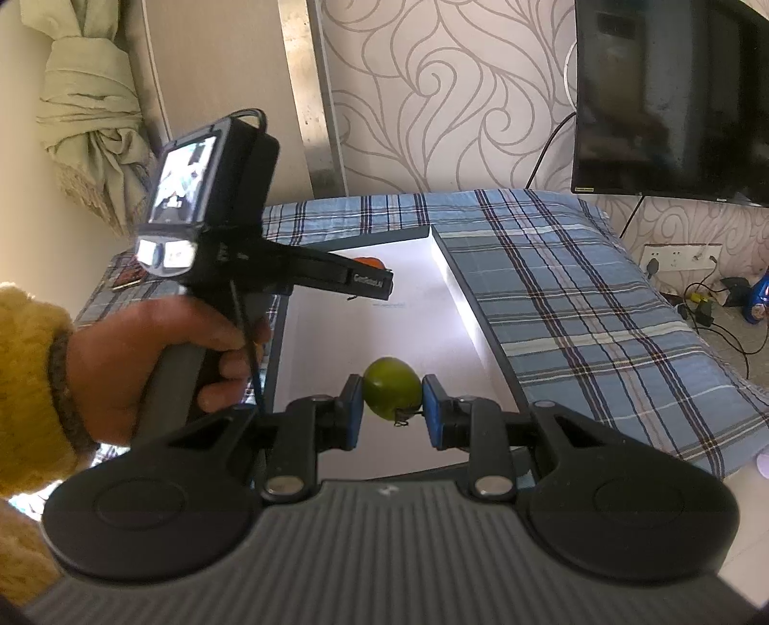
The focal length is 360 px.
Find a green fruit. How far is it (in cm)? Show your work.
Location: (390, 382)
Edges: (369, 406), (414, 371)
Apparent span = sqrt((414 - 369)^2 + (406 - 371)^2) = 57 px
True span: about 2.2 cm
Depth = focal length * true span / apparent span = 360 * 2.2 / 57 = 13.9 cm
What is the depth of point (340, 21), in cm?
50.5
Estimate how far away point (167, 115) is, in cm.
55.5
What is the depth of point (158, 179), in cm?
15.8
